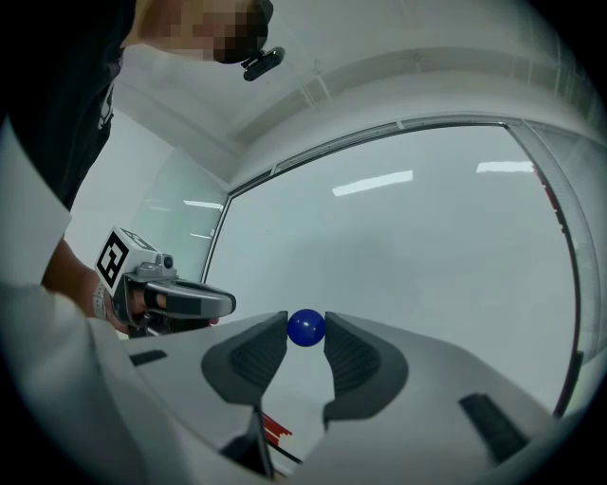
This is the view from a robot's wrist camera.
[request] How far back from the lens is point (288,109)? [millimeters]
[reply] About 1578 mm from the camera.
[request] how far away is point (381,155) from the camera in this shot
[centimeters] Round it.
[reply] Estimated at 31 cm.
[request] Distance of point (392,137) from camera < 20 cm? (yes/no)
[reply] no
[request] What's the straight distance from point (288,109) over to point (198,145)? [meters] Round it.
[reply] Best guess: 1.41 m.
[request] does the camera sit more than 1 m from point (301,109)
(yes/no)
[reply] yes
